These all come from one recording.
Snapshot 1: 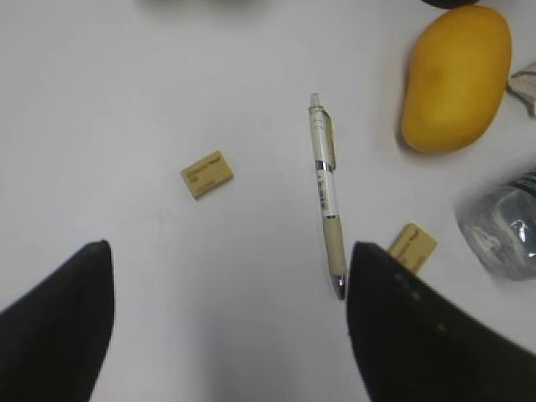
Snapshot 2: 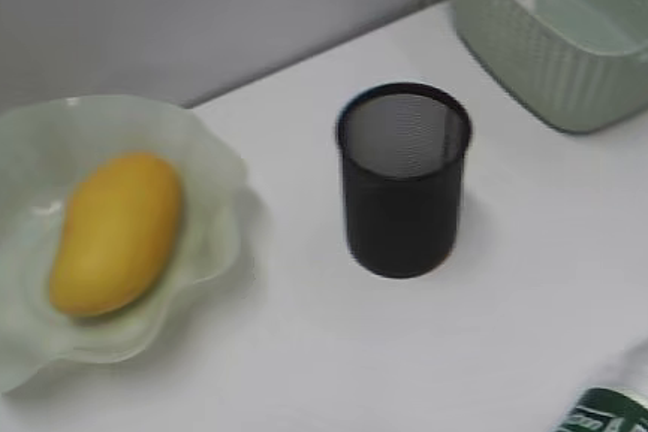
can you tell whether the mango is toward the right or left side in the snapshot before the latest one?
right
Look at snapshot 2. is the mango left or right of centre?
left
